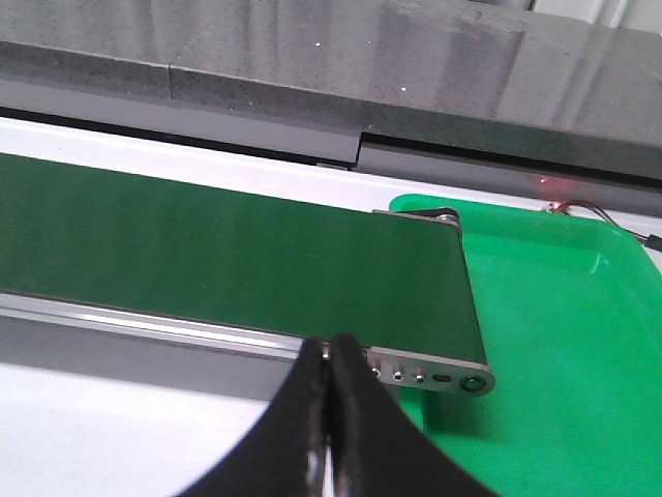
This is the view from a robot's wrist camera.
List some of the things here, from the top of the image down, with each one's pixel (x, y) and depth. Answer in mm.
- red wire: [562, 208], 606 mm
- green tray: [570, 309], 478 mm

